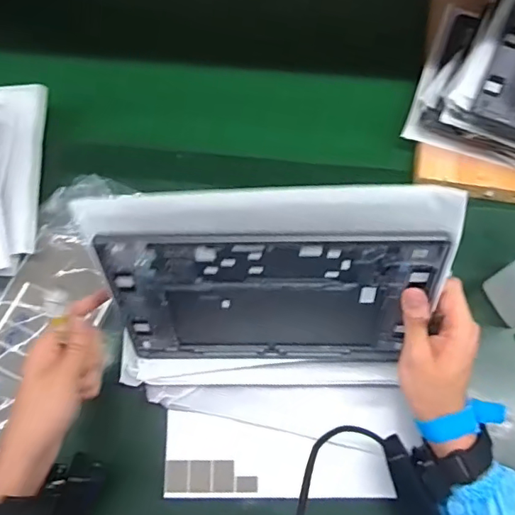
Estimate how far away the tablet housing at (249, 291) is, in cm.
43.1
